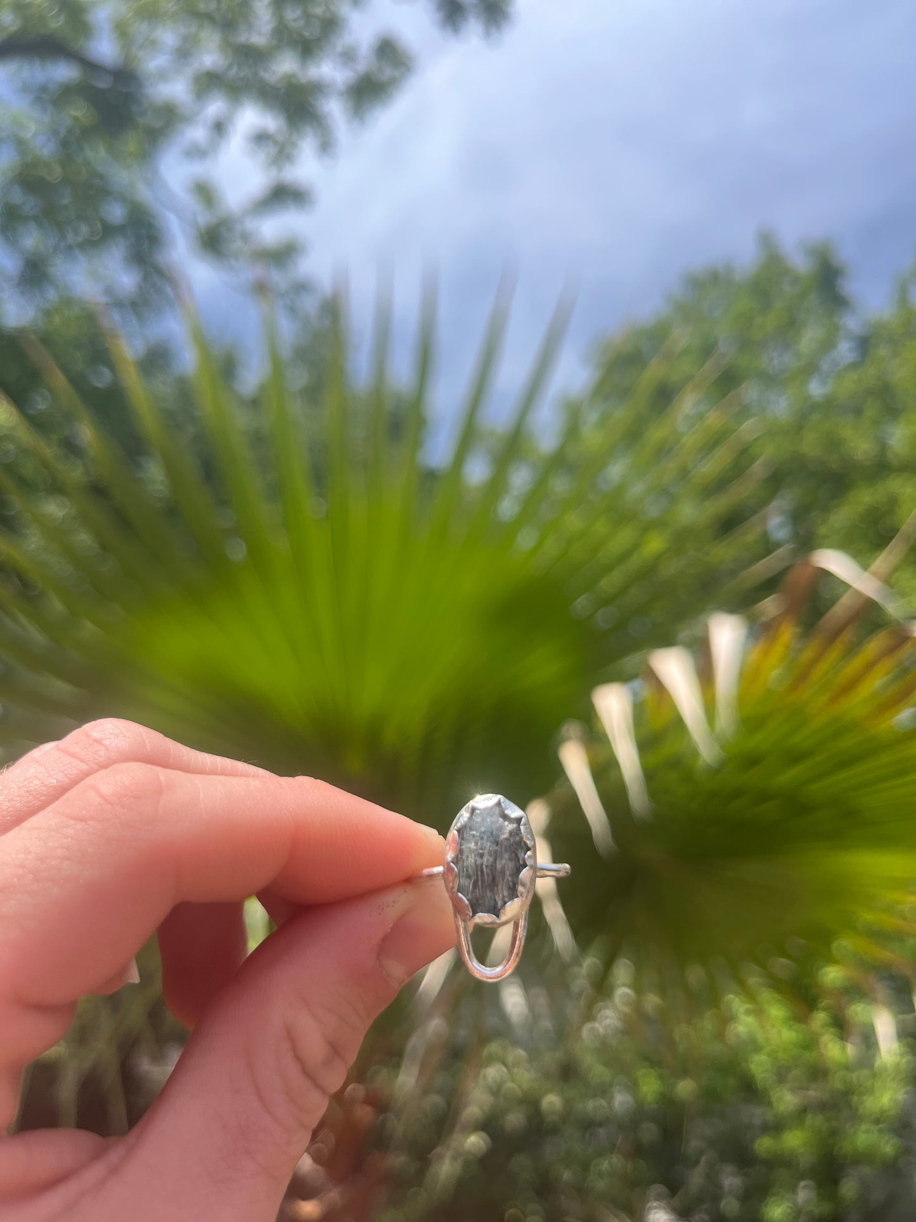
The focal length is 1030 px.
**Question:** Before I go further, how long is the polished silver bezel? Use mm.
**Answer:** 18 mm

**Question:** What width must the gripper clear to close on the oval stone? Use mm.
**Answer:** 9 mm

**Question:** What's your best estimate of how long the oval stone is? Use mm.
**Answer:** 16 mm

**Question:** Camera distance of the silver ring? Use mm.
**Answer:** 135 mm

